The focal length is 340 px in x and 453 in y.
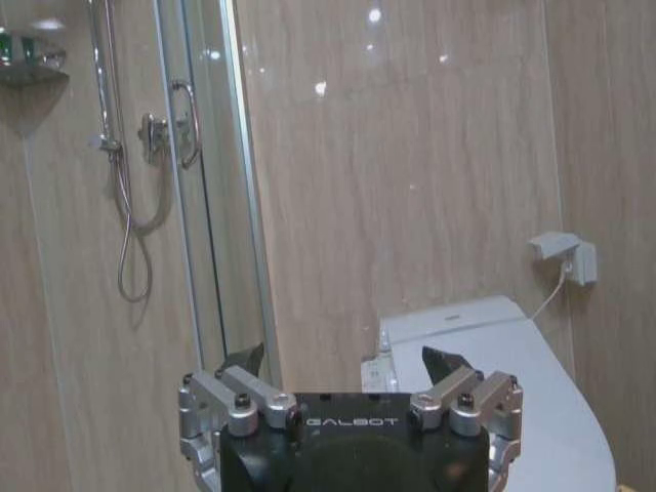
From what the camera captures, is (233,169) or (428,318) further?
(233,169)

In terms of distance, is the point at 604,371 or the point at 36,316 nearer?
the point at 604,371

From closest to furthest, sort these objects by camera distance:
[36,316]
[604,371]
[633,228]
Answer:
[633,228], [604,371], [36,316]

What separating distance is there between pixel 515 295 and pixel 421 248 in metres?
0.339

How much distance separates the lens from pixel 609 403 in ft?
3.308

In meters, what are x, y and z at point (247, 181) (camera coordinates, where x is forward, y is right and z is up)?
(1.138, -0.294, 0.180)

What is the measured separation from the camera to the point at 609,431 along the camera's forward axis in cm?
101.6

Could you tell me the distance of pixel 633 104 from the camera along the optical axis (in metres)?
0.812

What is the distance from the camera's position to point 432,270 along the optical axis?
3.792 feet

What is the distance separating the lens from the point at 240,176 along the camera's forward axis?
113.2cm

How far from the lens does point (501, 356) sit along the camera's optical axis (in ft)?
2.597

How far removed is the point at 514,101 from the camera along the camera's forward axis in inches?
43.60

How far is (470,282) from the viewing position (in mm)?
1148

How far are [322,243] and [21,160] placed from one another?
106.8 centimetres

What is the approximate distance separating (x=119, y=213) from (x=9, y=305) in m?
0.386

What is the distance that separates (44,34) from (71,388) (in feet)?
3.108

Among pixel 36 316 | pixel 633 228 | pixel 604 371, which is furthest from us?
pixel 36 316

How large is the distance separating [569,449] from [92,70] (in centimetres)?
160.3

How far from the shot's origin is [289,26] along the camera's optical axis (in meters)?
1.165

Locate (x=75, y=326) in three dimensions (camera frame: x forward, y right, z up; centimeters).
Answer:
(123.0, -96.4, -20.8)

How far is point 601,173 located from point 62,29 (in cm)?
176.4

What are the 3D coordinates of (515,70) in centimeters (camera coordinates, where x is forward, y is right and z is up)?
(110.4, 60.7, 45.6)

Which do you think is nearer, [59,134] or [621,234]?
[621,234]
